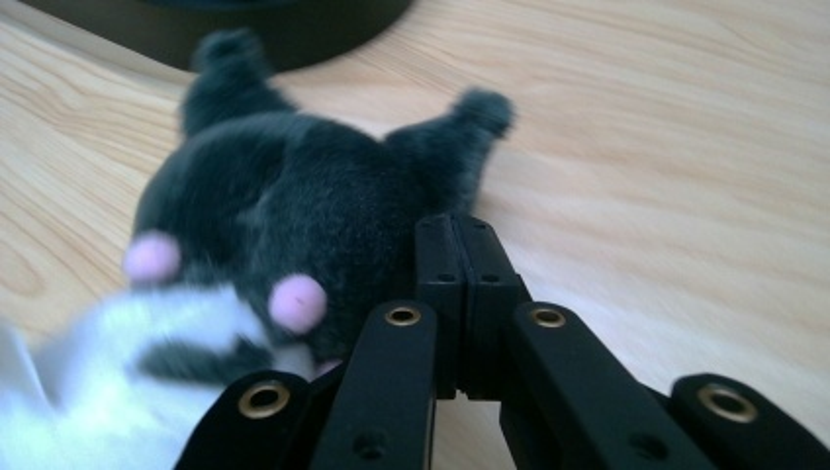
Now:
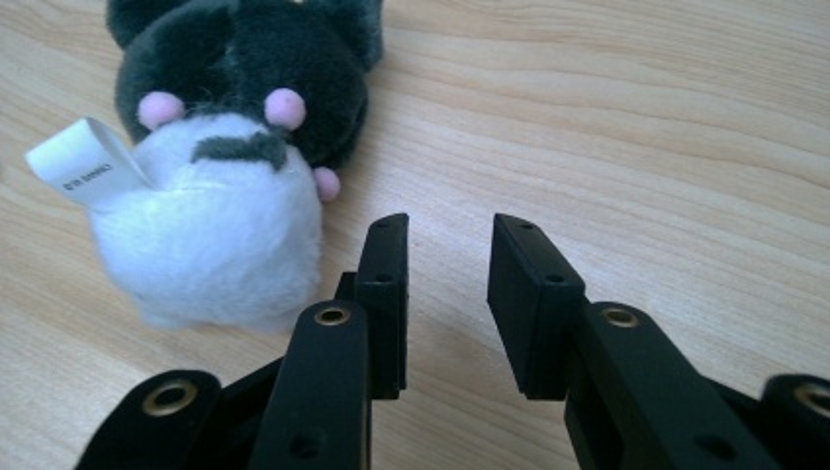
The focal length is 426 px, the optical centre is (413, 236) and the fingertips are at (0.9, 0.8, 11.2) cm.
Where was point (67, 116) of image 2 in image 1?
[58, 213]
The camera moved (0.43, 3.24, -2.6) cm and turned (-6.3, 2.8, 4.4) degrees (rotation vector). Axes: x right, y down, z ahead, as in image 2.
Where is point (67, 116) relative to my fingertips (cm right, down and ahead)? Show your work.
Match in image 1: (58, 213)
Lens distortion: small
Without the rotation = (58, 213) rotated by (6.3, -2.8, -4.4) degrees = (15, 193)
Parallax in y = 193 - 116 = 77 px
Pixels from centre = 193 - 236 = -43 px
Depth = (focal length × move down - pixels from centre × move ahead) / parallax = (426 × 3.24 - (-43) × (-2.6)) / 77 = (1380.24 - 111.8) / 77 = 1268.44 / 77 = 16.5 cm
Right of the camera = (x - centre x) × depth / focal length = (67 - 413) × 16.5 / 426 = -13.4 cm
Down from the camera = (y - centre y) × depth / focal length = (116 - 236) × 16.5 / 426 = -4.6 cm
Offset = (right, down, depth) - fingertips = (-13.4, -4.6, 16.5) - (0.9, 0.8, 11.2) = (-14.3, -5.4, 5.3) cm
If I closed now, would that point be between the fingertips? no
